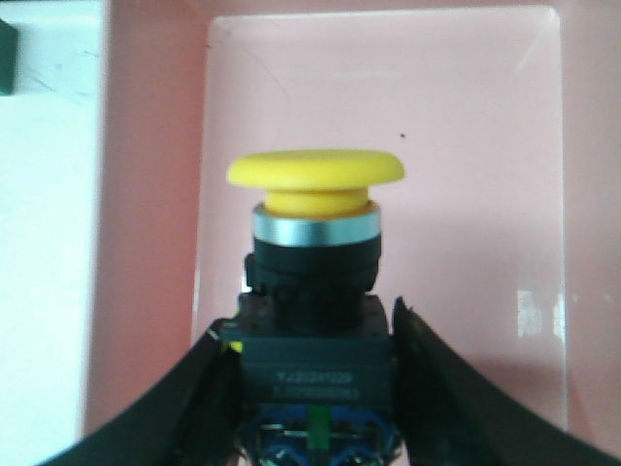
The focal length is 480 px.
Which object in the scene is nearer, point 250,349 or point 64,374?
point 250,349

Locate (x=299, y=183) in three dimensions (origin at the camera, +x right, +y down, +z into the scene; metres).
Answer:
(-0.001, -0.007, 0.085)

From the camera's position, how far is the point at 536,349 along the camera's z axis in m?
0.267

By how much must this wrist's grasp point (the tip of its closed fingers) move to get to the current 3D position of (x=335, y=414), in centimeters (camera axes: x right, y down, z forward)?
(0.2, 0.4, -2.8)

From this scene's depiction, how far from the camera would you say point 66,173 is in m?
0.328

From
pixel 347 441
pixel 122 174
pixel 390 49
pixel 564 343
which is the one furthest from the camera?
pixel 390 49

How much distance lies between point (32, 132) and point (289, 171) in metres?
0.317

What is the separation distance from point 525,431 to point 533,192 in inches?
9.36

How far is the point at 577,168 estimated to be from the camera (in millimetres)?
261

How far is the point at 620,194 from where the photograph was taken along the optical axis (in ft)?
0.722

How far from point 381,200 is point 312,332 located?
0.674 ft

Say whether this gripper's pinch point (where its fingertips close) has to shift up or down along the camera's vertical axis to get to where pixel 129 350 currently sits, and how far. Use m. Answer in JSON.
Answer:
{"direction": "down", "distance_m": 0.029}

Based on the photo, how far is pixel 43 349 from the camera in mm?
316

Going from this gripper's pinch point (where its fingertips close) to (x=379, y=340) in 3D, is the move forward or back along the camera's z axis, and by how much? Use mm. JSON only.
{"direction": "back", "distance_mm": 22}

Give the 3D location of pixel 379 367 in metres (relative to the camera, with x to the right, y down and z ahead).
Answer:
(0.013, 0.027, 0.089)

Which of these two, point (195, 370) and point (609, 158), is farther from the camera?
point (609, 158)

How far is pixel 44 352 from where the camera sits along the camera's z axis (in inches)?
12.43

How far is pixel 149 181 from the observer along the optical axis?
0.242 meters

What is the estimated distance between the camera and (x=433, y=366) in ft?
0.281

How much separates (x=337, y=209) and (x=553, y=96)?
0.811ft

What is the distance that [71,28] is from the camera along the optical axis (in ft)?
1.108

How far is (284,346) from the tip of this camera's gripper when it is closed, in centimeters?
3.0

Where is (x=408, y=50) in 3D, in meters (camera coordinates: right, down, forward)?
(0.063, -0.105, 0.297)

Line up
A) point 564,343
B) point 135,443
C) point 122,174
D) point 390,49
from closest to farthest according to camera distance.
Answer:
point 135,443 → point 122,174 → point 564,343 → point 390,49

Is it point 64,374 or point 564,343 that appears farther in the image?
point 64,374

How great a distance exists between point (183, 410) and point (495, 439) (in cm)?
4.5

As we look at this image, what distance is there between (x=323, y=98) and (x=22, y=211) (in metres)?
0.219
